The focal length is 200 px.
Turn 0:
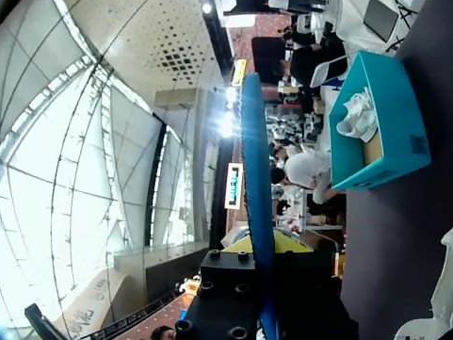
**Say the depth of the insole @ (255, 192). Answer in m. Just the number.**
0.08

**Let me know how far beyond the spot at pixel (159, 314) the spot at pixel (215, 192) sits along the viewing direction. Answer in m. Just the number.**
4.06

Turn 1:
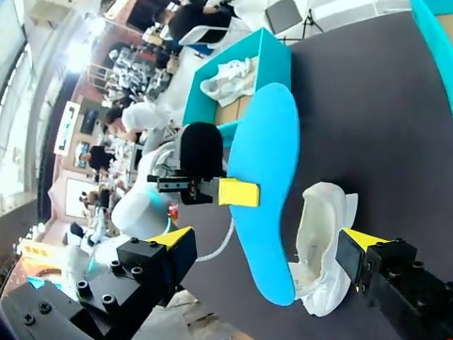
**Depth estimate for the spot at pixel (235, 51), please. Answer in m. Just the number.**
0.56

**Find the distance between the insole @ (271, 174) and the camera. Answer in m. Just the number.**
0.17

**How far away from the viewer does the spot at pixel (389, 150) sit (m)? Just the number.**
0.29

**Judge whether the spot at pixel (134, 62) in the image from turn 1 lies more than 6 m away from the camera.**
No

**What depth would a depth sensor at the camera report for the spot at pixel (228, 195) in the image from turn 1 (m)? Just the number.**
0.19

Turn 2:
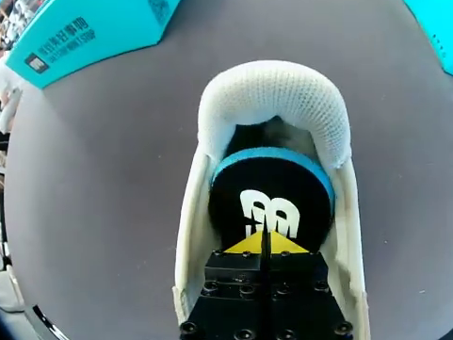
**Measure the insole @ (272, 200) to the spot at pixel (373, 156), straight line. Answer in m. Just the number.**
0.12

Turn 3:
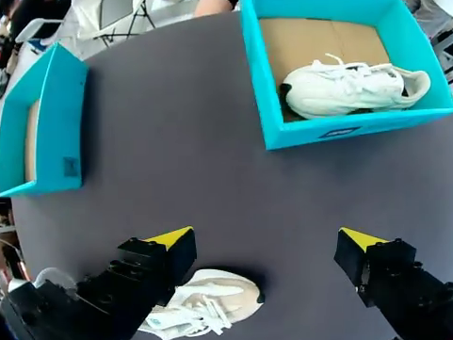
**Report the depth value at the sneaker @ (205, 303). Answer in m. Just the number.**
0.25

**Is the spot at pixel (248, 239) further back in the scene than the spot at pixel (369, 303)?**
Yes

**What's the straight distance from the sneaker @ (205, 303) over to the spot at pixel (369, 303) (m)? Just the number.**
0.26

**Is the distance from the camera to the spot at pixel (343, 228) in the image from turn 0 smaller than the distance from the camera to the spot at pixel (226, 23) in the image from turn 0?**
Yes

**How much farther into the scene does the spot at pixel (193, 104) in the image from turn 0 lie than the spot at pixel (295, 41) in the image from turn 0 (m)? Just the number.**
3.31

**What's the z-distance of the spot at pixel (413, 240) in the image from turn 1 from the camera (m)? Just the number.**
0.22

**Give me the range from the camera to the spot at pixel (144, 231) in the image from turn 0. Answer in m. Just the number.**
5.63

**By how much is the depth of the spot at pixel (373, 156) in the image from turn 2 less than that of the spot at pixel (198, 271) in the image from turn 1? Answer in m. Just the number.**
0.60

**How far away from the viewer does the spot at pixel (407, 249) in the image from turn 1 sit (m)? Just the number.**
0.05

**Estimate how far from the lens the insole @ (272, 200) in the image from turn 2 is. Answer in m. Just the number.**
0.10

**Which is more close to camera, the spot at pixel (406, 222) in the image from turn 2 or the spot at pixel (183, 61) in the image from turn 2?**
spot at pixel (406, 222) in the image from turn 2

